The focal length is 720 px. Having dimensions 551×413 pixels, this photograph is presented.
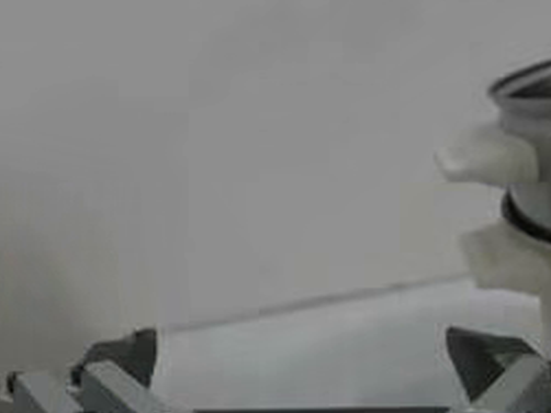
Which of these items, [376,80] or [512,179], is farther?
[376,80]

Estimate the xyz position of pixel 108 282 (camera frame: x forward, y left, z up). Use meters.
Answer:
(0.782, 0.181, -0.081)

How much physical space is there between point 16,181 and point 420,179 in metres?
0.423

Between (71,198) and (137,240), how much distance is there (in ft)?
0.270

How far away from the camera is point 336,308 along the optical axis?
2.440 feet

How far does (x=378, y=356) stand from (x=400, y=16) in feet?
1.057

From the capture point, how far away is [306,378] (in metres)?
0.609

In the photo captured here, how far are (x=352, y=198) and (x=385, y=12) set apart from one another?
18.9 cm

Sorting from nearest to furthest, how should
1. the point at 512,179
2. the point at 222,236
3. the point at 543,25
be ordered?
1. the point at 512,179
2. the point at 543,25
3. the point at 222,236

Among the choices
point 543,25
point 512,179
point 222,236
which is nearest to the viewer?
point 512,179

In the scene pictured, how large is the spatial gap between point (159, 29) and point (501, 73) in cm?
34.1

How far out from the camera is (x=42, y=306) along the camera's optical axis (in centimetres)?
79.3

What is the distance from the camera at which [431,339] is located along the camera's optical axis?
0.633m

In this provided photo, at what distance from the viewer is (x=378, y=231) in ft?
2.456

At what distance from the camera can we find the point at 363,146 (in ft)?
2.389

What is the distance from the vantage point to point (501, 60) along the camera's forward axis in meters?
0.699

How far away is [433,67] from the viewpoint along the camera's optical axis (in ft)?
2.312

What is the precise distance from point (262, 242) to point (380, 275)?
0.421 ft

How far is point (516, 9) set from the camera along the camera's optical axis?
68.6cm

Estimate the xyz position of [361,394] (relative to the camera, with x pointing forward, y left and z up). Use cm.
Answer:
(56.4, -6.6, -14.4)

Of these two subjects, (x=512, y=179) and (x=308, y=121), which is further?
(x=308, y=121)

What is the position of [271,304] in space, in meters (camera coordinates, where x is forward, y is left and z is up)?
(0.775, 0.005, -0.103)
